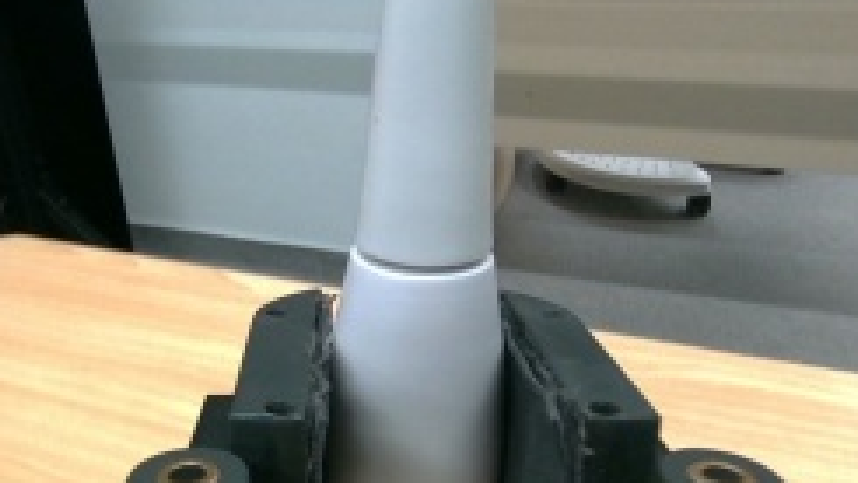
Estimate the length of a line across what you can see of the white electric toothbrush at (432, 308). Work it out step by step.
Physical span ≈ 1.9 cm
Opposite edges: (341, 303), (498, 313)
Apparent span = √((498 - 341)² + (313 - 303)²) = 157 px
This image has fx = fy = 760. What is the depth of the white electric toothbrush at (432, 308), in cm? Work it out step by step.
Depth = focal length × physical span / apparent span = 760 × 1.9 / 157 = 9.2 cm
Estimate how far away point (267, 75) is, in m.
1.403
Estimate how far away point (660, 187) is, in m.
1.643
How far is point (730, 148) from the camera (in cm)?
116.9
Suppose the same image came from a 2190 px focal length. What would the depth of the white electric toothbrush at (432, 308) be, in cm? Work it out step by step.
Depth = focal length × physical span / apparent span = 2190 × 1.9 / 157 = 26.5 cm
